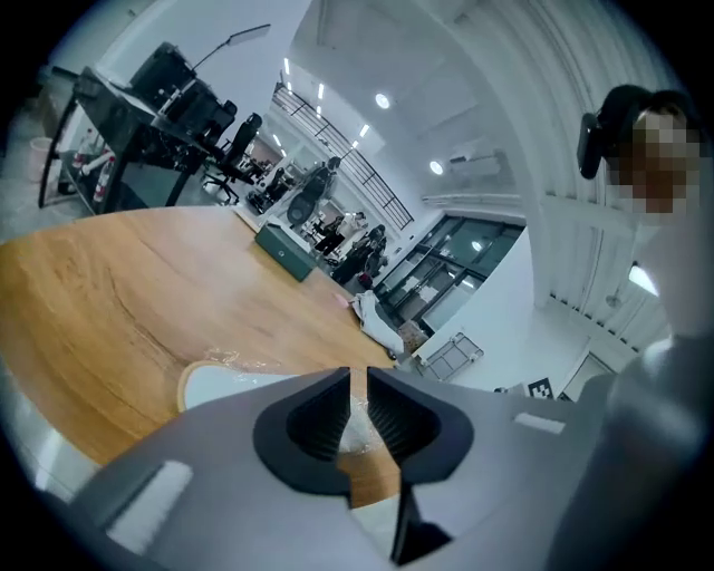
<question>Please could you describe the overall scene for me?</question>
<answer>A fisheye view looks past a gripper with dark jaws over a wooden tabletop in a large indoor workspace. Desks, black office chairs and equipment stand in the background, under a high white ceiling with bright lights. A person with a pixelated face is close by on the right.</answer>
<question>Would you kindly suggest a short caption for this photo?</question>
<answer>Gripper's view of a bright workshop office</answer>
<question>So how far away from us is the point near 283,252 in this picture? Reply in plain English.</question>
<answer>As far as I can tell, the point near 283,252 is 0.57 m from the camera.</answer>
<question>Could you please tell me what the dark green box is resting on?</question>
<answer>The wooden table</answer>
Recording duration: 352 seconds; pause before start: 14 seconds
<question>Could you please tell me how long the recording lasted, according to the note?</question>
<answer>352 seconds</answer>
